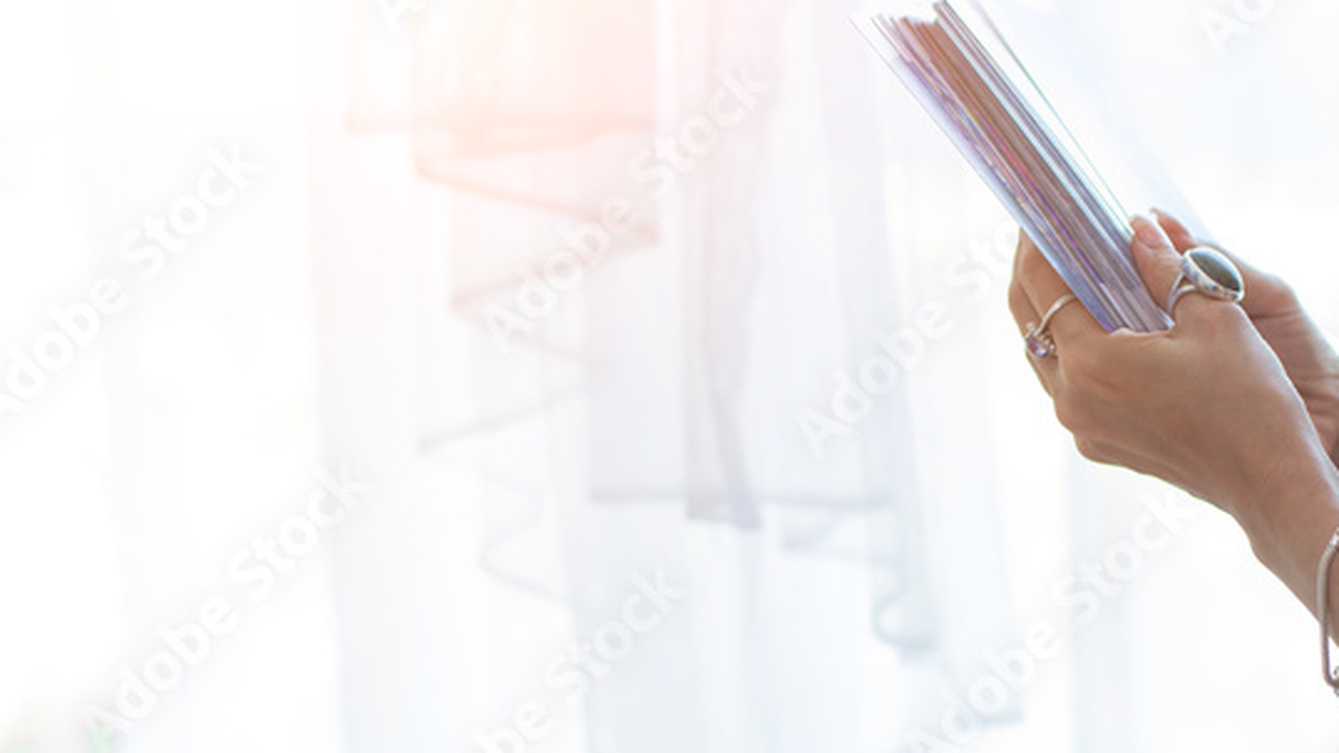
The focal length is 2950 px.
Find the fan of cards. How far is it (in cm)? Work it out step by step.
Pixel: (1019, 150)
Opposite edges: (912, 13), (1158, 331)
Span in pixels = sqrt((1158 - 912)^2 + (331 - 13)^2) = 402 px
True span ≈ 13.0 cm
Depth = focal length * true span / span in pixels = 2950 * 13.0 / 402 = 95.4 cm
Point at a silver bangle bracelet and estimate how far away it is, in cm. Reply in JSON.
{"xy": [1322, 607], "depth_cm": 90.3}
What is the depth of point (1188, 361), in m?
0.954
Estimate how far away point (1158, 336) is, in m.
0.963
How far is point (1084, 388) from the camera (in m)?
0.985
